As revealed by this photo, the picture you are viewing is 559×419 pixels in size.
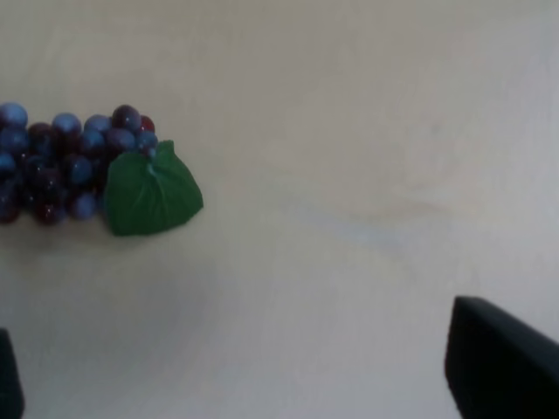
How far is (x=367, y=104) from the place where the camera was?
0.416 m

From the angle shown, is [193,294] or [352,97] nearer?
[193,294]

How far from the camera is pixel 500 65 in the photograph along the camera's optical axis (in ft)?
1.441

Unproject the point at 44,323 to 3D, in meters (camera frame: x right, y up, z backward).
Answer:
(-0.149, -0.064, -0.336)

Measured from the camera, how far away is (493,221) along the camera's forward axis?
0.386m

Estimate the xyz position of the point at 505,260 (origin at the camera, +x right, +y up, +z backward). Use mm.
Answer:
(153, -28, -375)

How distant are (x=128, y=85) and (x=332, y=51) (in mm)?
162

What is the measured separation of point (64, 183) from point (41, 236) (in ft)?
0.183

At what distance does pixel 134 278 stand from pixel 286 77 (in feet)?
0.630

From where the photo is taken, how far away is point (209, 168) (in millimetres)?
385

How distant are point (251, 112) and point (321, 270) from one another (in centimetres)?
13.3

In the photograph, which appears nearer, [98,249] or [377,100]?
[98,249]

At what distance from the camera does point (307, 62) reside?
0.427 metres

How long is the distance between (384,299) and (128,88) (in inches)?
9.56

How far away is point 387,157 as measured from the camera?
1.311 ft

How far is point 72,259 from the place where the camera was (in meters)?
0.353

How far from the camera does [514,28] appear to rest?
455 millimetres

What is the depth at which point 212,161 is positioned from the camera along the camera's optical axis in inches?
15.27

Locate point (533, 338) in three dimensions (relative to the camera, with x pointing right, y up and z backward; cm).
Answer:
(4.6, -2.2, -10.0)

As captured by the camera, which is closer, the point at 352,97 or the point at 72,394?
the point at 72,394

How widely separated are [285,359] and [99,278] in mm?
131
